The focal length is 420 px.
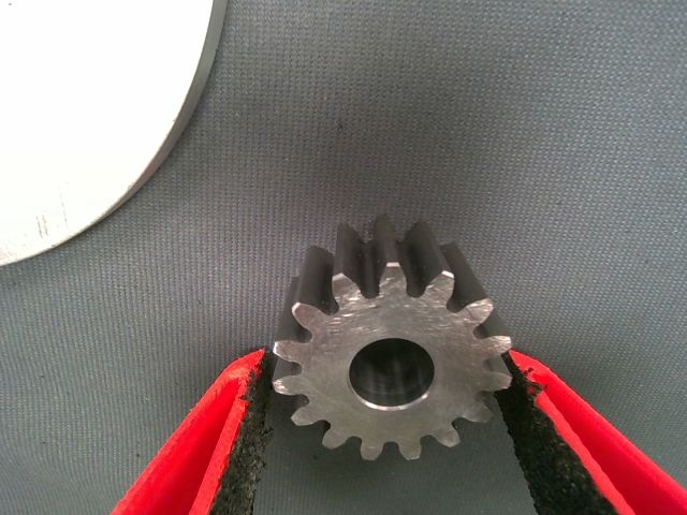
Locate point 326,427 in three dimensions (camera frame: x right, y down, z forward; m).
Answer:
(-0.004, 0.032, 0.082)

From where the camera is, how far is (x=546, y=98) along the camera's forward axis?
7.8 cm

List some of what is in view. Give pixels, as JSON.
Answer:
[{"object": "planetary gear", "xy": [389, 338]}]

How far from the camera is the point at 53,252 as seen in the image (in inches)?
3.53

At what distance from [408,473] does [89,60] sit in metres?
0.122

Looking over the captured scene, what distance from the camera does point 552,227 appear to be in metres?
0.088

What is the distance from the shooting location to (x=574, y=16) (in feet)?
0.238

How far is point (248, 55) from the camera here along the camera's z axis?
0.243 feet

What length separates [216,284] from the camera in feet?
0.307

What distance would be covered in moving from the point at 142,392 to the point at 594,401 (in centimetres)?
11.7

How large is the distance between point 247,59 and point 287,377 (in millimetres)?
58

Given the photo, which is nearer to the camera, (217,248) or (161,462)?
(161,462)

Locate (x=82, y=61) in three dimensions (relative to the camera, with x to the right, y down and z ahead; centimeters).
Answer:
(-4.5, -3.5, 7.0)

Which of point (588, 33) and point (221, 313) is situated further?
point (221, 313)

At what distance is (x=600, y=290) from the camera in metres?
0.095

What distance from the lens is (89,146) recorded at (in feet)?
0.247

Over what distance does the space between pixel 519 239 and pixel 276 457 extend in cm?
8.6
